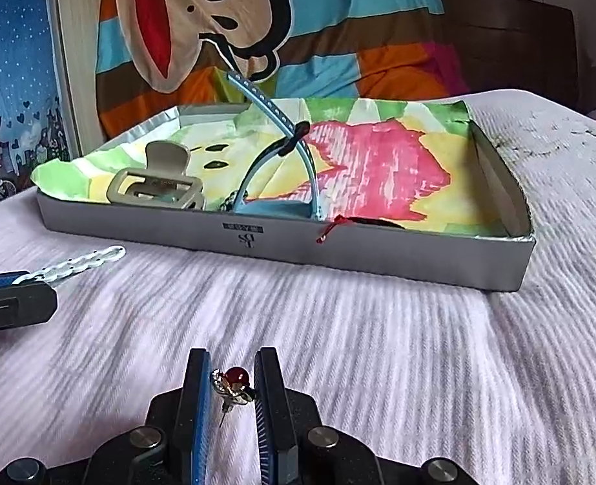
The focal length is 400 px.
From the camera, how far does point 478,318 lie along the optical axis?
0.17 meters

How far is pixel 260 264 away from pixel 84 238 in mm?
135

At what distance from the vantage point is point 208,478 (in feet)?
0.39

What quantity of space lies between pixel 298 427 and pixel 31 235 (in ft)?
0.88

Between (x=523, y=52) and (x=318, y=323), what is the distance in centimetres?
167.6

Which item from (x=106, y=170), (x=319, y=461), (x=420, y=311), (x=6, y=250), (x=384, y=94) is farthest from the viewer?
(x=384, y=94)

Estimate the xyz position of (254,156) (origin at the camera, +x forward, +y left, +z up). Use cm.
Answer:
(37.9, 4.1, 8.3)

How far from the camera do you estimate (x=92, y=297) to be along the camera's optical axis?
19.1cm

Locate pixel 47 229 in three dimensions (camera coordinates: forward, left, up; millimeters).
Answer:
(271, 197, 12)

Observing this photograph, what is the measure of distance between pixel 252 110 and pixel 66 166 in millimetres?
220

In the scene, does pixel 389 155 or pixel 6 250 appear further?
pixel 389 155

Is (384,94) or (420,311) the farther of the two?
(384,94)

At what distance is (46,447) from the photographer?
0.12m

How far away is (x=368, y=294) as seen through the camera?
19.1 centimetres

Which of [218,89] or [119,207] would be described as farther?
[218,89]

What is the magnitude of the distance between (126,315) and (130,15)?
4.796ft

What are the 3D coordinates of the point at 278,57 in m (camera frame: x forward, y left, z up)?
(1.313, 0.048, 0.660)

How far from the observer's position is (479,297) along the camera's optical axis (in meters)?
0.19

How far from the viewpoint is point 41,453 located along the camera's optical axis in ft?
0.37

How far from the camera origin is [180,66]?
3.994 feet

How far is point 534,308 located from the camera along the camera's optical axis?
174 mm

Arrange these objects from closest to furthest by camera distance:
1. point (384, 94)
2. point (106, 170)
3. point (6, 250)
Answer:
point (6, 250) → point (106, 170) → point (384, 94)
